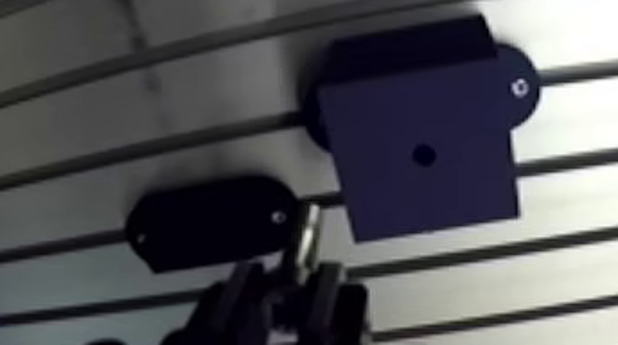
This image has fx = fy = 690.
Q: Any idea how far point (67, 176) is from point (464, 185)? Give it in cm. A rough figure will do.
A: Around 24 centimeters.
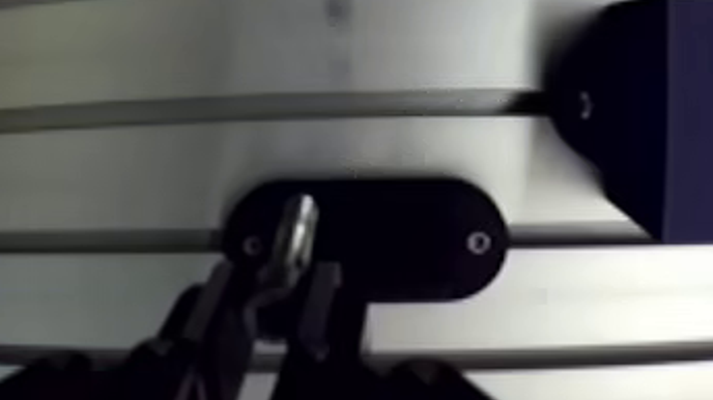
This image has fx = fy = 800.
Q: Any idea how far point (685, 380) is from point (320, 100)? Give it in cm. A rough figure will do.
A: Around 19 centimeters.
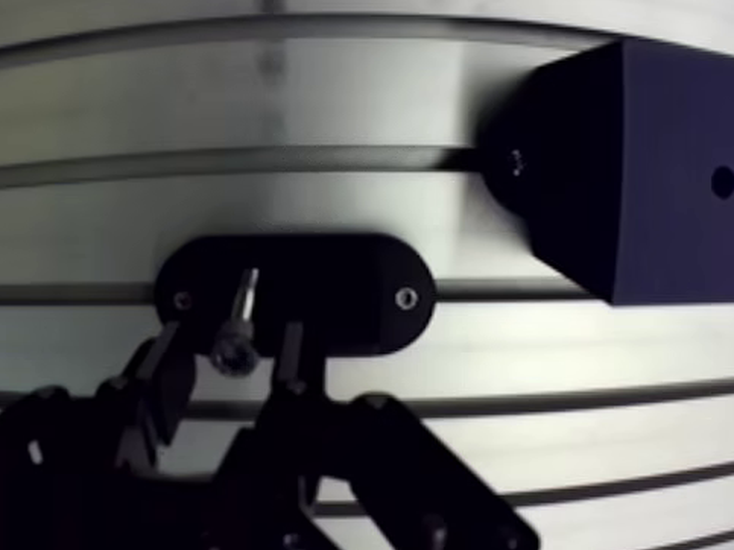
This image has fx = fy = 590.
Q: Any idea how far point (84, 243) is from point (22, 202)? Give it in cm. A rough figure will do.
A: Around 3 centimeters.
